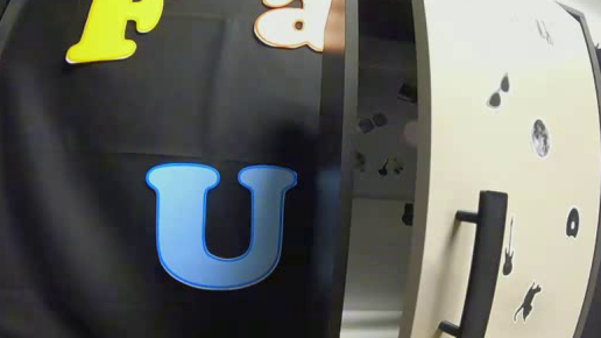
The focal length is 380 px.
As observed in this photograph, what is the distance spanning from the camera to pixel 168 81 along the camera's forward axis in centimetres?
80.8

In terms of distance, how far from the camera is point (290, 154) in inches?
33.09

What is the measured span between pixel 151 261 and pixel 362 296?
0.46m

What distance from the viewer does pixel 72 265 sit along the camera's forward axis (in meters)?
0.68

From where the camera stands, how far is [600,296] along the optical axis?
35.39 inches

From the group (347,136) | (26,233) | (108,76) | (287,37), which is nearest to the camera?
(347,136)

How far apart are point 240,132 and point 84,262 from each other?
47.9 centimetres

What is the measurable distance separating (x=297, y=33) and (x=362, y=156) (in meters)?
0.43

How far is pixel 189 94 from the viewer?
2.676 ft

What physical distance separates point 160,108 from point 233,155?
8.22 inches

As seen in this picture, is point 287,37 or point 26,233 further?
point 287,37

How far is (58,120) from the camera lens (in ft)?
2.37

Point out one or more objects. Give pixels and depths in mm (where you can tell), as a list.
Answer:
- dark cabinet [333, 202]: 418 mm
- black handle [479, 277]
- pale shelf [367, 330]: 562 mm

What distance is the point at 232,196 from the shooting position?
0.80 meters

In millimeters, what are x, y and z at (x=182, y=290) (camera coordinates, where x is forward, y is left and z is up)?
(746, 261, -296)

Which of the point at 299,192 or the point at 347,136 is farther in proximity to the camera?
the point at 299,192

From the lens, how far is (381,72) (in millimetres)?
753

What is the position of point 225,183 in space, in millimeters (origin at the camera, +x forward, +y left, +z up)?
(801, 163, -33)
